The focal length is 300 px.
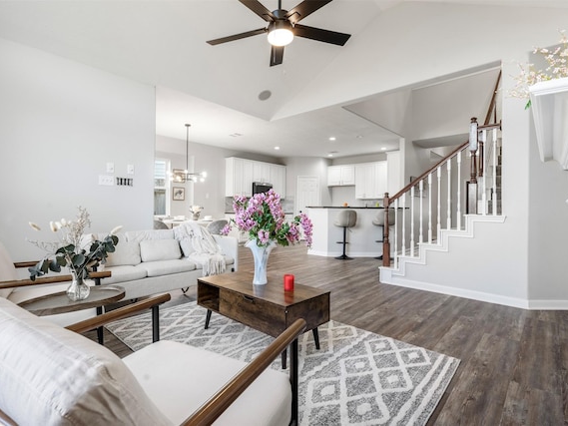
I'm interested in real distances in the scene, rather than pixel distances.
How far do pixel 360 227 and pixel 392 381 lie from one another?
469 centimetres

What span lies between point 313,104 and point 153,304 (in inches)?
173

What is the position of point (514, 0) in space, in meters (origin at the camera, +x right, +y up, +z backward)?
(2.44, 2.25, -3.24)

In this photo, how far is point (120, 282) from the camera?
2860 millimetres

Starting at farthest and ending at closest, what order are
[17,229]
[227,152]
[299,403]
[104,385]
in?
[227,152] > [17,229] > [299,403] > [104,385]

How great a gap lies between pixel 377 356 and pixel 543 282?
230 cm

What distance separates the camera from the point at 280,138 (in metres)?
6.98

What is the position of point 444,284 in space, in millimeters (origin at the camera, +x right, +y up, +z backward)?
(1935, -868, -3667)

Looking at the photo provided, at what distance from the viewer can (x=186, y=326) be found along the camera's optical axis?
8.42ft

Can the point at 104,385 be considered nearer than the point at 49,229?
Yes

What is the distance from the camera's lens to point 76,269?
190 centimetres

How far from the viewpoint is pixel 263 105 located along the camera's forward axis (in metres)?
5.21

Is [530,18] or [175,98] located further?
[175,98]

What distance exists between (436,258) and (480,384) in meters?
2.11

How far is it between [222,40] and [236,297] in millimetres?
2483

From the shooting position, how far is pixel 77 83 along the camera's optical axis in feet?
11.5

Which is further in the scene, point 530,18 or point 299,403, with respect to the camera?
point 530,18

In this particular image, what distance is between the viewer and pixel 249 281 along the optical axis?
8.09ft

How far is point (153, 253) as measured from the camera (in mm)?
3440

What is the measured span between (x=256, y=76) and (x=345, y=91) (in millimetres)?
1397

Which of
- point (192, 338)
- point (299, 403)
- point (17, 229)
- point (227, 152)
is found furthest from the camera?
point (227, 152)

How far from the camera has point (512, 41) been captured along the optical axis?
333cm

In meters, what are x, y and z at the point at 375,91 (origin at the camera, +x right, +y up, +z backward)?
(1.31, 1.75, -4.34)
